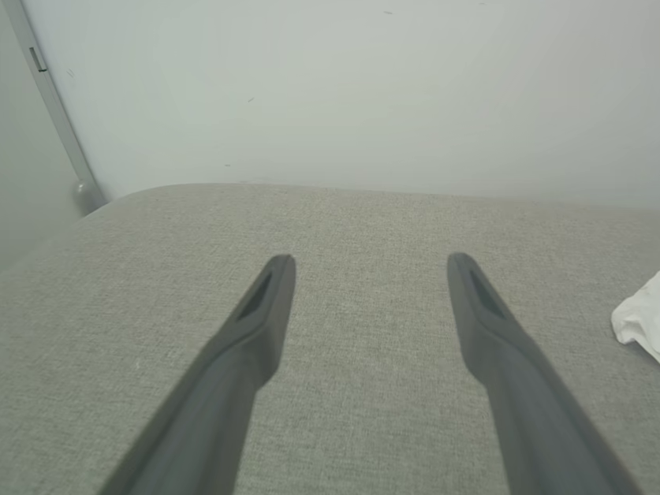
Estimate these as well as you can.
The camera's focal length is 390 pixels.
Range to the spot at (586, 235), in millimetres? Around 308 millimetres
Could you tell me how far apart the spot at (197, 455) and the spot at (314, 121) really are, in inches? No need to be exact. Around 23 inches
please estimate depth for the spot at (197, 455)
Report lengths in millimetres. Around 63 millimetres
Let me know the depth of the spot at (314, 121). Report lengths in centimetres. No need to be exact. Around 59 centimetres
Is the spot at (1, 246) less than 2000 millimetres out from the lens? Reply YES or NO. YES
